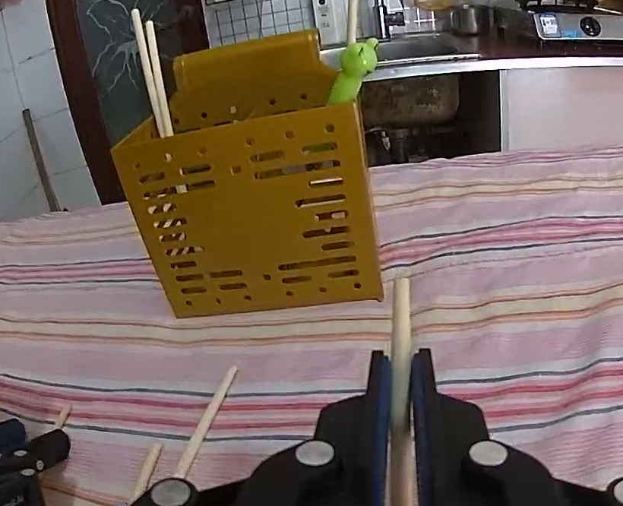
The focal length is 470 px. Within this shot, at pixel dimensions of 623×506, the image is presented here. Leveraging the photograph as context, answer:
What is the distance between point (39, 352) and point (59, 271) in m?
0.120

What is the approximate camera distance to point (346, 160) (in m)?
0.258

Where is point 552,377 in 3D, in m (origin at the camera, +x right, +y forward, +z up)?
(0.121, 0.211, -0.065)

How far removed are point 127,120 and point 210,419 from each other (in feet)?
5.527

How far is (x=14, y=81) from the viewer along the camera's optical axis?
155.1 cm

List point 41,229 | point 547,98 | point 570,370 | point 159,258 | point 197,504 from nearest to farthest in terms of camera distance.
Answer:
point 197,504 < point 570,370 < point 159,258 < point 41,229 < point 547,98

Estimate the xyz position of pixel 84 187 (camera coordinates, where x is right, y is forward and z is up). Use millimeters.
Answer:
(-973, 1811, 265)

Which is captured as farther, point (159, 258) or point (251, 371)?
point (159, 258)

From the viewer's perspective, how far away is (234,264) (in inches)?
11.89

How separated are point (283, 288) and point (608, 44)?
42.68 inches

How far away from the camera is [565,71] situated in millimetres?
909

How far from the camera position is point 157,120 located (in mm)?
316

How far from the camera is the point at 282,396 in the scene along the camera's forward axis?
0.245 meters

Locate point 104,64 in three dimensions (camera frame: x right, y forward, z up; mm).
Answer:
(-811, 1550, 687)

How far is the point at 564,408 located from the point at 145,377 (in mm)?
242

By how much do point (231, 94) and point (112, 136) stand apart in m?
1.614

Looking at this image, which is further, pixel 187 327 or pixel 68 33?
pixel 68 33

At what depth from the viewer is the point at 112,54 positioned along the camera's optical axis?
5.014 feet

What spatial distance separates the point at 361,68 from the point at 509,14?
112.4 centimetres

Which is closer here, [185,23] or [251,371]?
[251,371]

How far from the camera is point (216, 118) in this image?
32.7cm

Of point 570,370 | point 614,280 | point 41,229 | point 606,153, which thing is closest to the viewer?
point 570,370

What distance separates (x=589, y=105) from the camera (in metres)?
0.958
